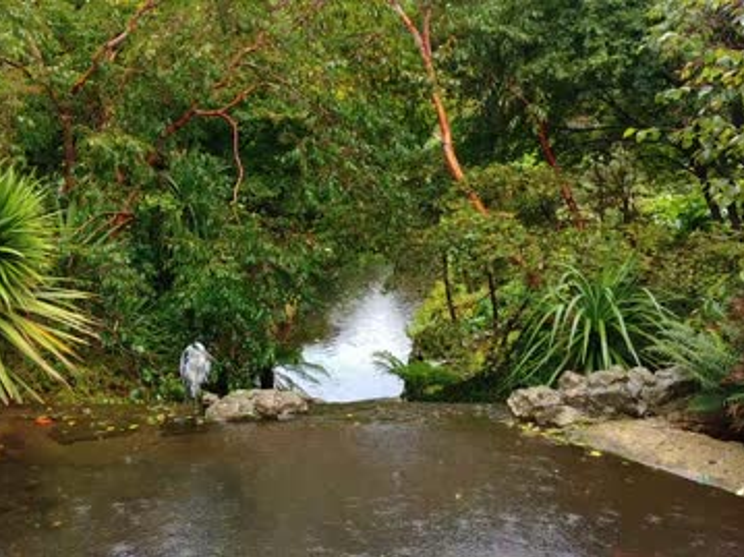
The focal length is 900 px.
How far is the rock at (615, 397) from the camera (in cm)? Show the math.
Edge pixels: (589, 399), (636, 399)
Actual span ≈ 30.5 cm
Span in the image = 636 − 589 = 47 px
Distance = focal length × actual span / span in the image = 900 × 30.5 / 47 = 584.0 cm
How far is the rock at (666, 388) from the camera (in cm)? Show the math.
Edge pixels: (642, 399), (692, 376)
Actual span ≈ 36.4 cm
Span in the image = √((692 − 642)² + (399 − 376)²) = 55 px
Distance = focal length × actual span / span in the image = 900 × 36.4 / 55 = 595.6 cm
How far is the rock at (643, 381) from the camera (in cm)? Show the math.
Edge pixels: (641, 366), (641, 396)
Actual span ≈ 19.7 cm
Span in the image = 396 − 366 = 30 px
Distance = focal length × actual span / span in the image = 900 × 19.7 / 30 = 591.0 cm
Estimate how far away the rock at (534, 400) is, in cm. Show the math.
Edge pixels: (511, 413), (558, 391)
Actual span ≈ 34.8 cm
Span in the image = √((558 − 511)² + (413 − 391)²) = 52 px
Distance = focal length × actual span / span in the image = 900 × 34.8 / 52 = 602.3 cm
